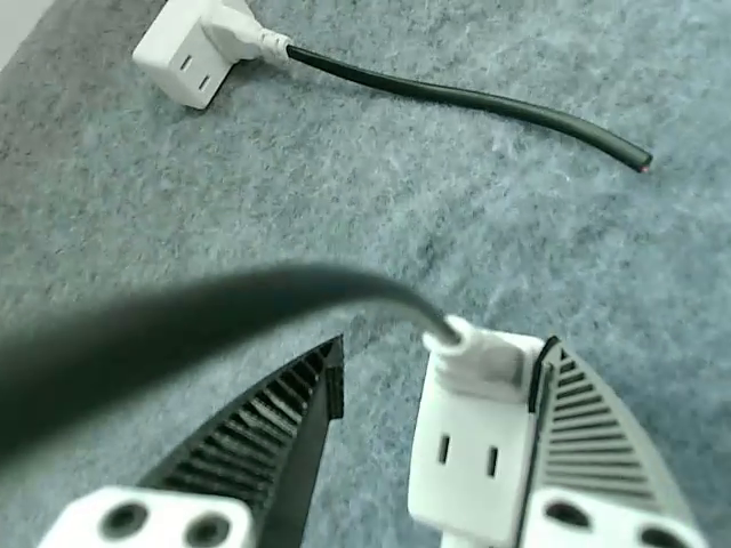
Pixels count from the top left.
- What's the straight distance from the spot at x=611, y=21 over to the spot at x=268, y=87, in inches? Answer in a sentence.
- A string stretched from the spot at x=611, y=21 to the spot at x=268, y=87 would measure 4.8 in.
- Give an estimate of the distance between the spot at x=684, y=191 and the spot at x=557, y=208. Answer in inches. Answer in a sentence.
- Taking depth into account, the spot at x=684, y=191 and the spot at x=557, y=208 are 1.2 in apart.
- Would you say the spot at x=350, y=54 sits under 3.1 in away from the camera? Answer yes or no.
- No.
